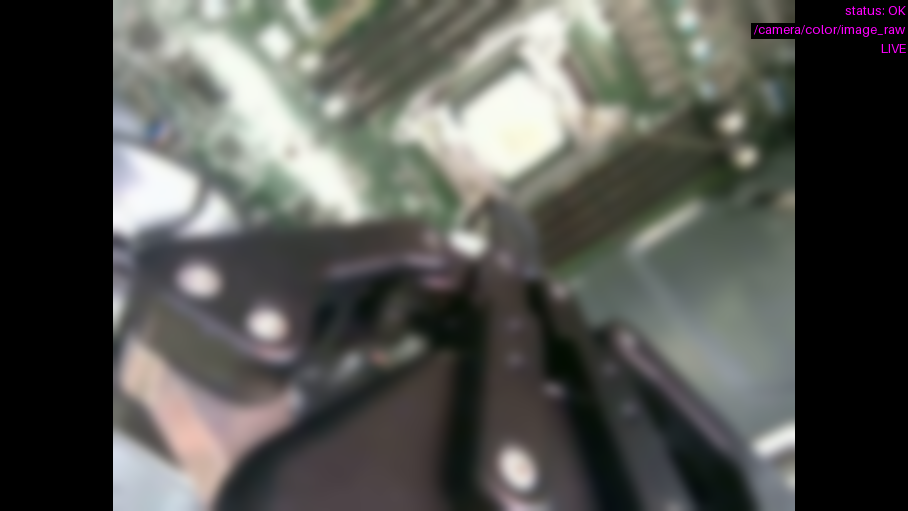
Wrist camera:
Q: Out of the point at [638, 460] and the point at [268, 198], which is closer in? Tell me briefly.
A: the point at [638, 460]
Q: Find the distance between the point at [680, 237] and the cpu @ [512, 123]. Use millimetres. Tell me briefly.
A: Around 109 mm, point to point.
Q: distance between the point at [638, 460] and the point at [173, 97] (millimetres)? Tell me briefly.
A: approx 255 mm
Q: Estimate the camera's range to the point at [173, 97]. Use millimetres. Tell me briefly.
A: The point at [173, 97] sits about 237 mm away.
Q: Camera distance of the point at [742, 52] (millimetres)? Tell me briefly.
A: Maybe 233 mm.
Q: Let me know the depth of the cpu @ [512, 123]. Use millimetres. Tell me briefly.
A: About 238 mm.
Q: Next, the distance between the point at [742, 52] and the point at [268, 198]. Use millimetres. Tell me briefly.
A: My estimate is 252 mm.
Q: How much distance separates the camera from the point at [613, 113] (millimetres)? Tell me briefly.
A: Looks like 244 mm.
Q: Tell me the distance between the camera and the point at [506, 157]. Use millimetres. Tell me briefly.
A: Estimated at 245 mm.
